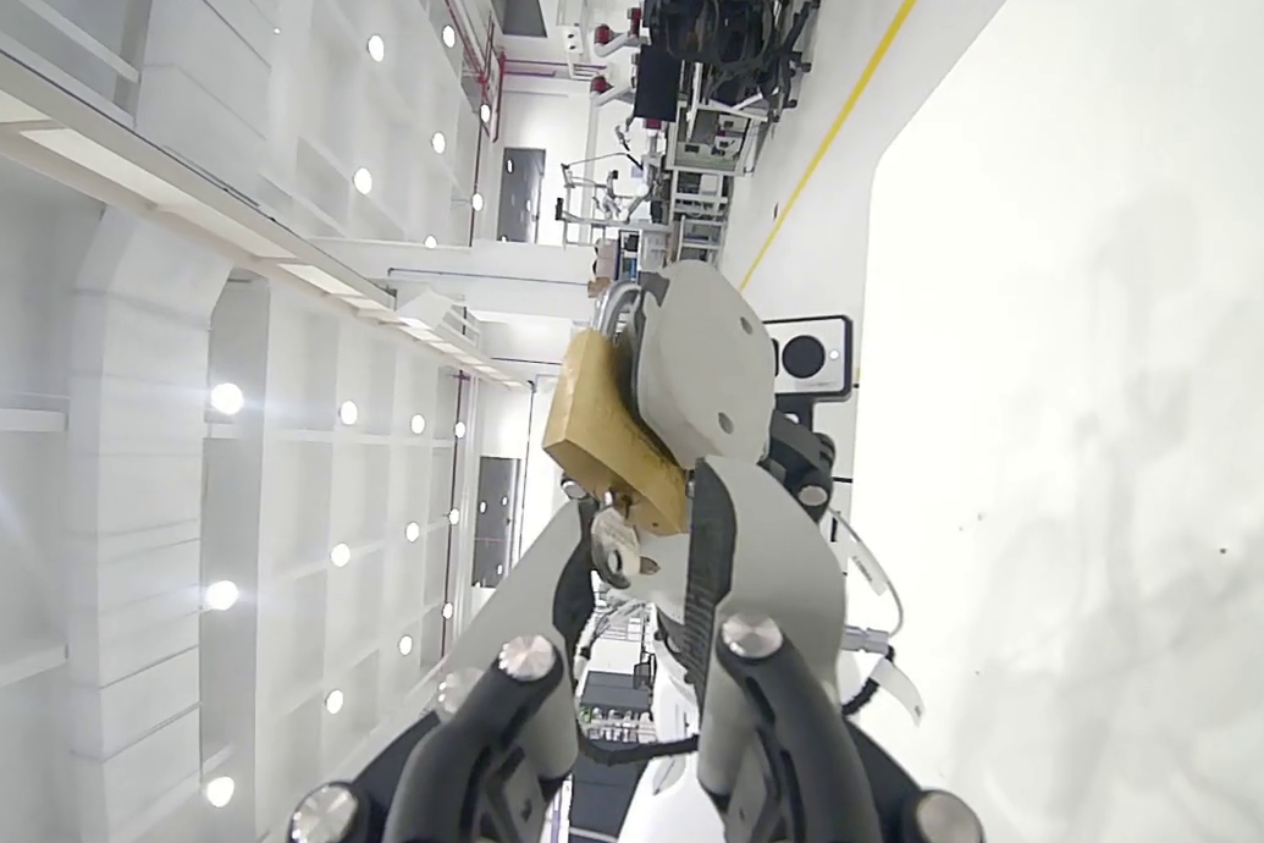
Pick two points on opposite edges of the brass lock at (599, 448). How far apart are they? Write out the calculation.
Real size ~ 2.5 cm
Edges: (563, 469), (641, 425)
Size in the image = sqrt((641 - 563)**2 + (469 - 425)**2) = 90 px
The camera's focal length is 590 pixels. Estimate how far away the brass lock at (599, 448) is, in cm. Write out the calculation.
Depth = focal length * real size / size in the image = 590 * 2.5 / 90 = 16.4 cm
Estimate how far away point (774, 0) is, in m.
4.196
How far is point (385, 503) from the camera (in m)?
6.264
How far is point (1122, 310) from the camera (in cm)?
27.7
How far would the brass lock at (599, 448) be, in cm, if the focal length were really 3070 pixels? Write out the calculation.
Depth = focal length * real size / size in the image = 3070 * 2.5 / 90 = 85.3 cm
